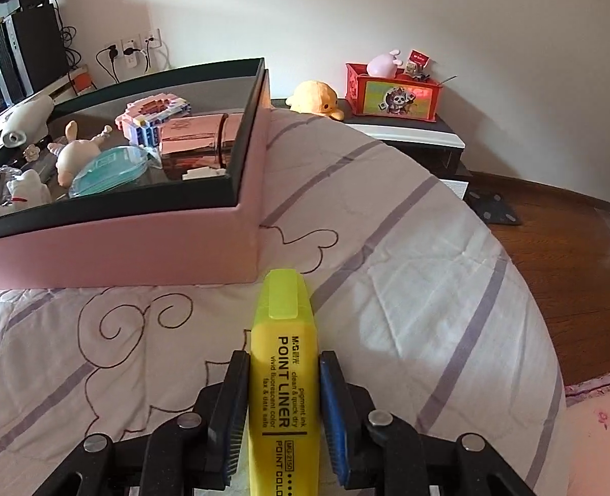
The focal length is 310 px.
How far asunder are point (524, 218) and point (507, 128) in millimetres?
473

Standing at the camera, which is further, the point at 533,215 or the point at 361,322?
the point at 533,215

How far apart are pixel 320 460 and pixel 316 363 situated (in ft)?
0.118

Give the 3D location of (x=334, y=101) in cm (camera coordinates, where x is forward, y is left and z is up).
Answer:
(99.1, -10.7, 50.2)

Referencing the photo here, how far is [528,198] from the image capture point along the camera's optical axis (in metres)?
1.492

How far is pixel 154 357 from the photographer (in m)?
0.118

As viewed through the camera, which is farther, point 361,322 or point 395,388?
point 361,322

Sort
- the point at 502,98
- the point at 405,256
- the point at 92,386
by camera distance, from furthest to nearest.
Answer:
the point at 502,98 > the point at 405,256 > the point at 92,386

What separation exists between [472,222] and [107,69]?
143.8cm

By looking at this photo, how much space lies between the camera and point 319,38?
1033 millimetres

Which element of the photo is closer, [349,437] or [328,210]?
[349,437]

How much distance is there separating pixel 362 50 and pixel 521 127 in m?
0.919

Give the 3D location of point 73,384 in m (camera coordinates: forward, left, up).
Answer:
(0.106, 0.107, -0.060)

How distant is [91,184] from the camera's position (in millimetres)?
156

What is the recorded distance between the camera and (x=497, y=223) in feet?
4.256

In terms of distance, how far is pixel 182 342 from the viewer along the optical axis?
124 millimetres

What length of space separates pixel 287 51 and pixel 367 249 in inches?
47.15

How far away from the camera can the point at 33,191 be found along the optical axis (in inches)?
5.75

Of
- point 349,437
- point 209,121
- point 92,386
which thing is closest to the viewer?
point 349,437

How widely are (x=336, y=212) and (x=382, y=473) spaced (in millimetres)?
143

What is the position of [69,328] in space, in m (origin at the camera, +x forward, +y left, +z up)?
(0.126, 0.123, -0.039)

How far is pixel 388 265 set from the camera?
0.154 meters

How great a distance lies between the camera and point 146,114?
19.5 cm
